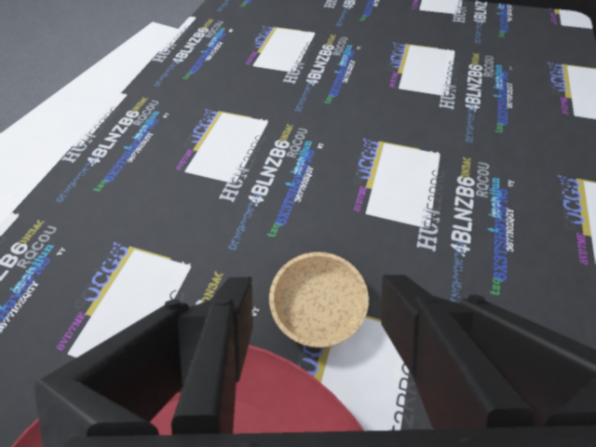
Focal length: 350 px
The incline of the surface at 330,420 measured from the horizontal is 33°.
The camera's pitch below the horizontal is 57°.
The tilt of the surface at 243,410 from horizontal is 0°.
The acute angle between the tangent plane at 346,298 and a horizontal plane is 0°.
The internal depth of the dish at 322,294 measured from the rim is 0.011 metres.
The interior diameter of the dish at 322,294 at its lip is 0.054 metres.
